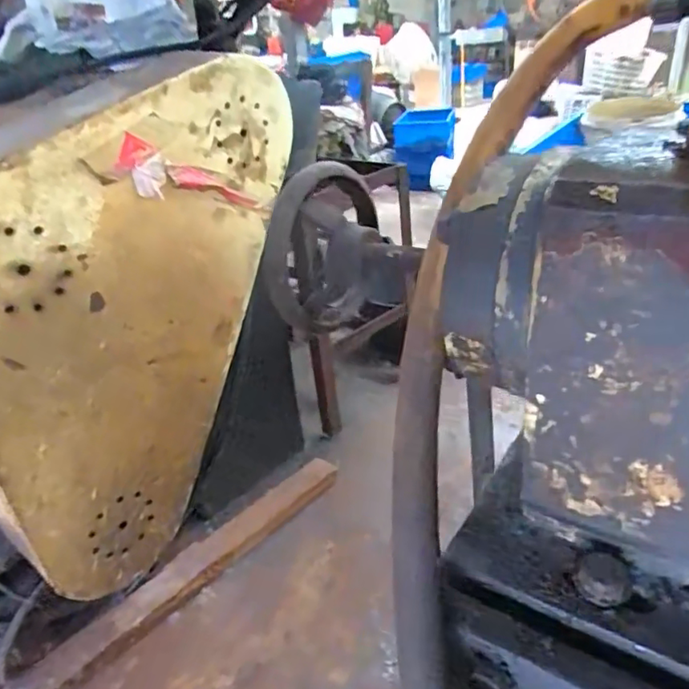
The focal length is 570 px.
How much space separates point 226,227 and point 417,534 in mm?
744

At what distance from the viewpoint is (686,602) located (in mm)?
255

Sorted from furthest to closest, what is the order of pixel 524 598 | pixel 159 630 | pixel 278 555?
1. pixel 278 555
2. pixel 159 630
3. pixel 524 598

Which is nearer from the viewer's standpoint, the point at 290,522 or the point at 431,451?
the point at 431,451

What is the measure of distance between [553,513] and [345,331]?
47.67 inches

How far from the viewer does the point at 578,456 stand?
0.892 ft

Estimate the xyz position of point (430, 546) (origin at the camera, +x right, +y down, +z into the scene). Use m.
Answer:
(0.041, 0.096, 0.275)

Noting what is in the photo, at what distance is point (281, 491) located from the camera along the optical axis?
1331 millimetres

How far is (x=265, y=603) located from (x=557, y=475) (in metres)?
0.988

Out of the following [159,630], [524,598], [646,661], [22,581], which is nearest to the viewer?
[646,661]

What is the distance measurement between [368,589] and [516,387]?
0.976m

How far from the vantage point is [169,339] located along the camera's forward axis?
0.897 meters

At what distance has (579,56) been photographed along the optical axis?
0.306 metres

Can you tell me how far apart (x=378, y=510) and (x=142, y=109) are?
0.945 metres

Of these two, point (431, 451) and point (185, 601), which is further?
point (185, 601)

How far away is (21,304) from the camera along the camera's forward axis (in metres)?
0.725

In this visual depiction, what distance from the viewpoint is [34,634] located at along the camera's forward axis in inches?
39.90

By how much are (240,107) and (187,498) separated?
0.657 m

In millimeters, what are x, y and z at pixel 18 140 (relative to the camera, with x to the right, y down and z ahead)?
(-399, -250, 703)

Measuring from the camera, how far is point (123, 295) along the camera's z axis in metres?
0.823

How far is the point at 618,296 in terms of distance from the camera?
0.225 metres

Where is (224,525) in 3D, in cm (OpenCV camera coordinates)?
(-26.0, 39.2, 127.0)
